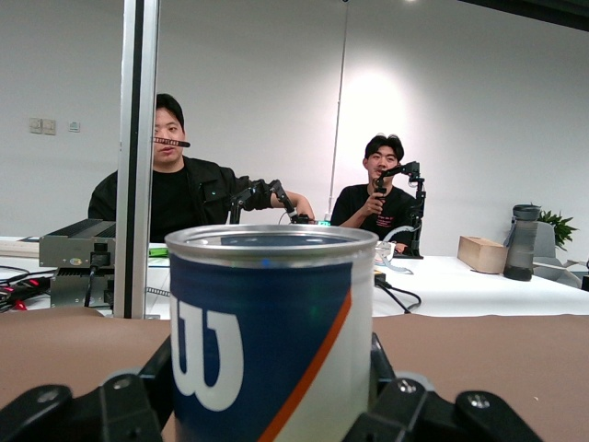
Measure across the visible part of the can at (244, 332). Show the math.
True span ≈ 6.4 cm
Endpoints: (171, 332), (371, 332)
Span in pixels = 371 - 171 = 200 px
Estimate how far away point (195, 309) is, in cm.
10.3
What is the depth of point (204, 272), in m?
0.099
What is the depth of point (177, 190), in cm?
135.1
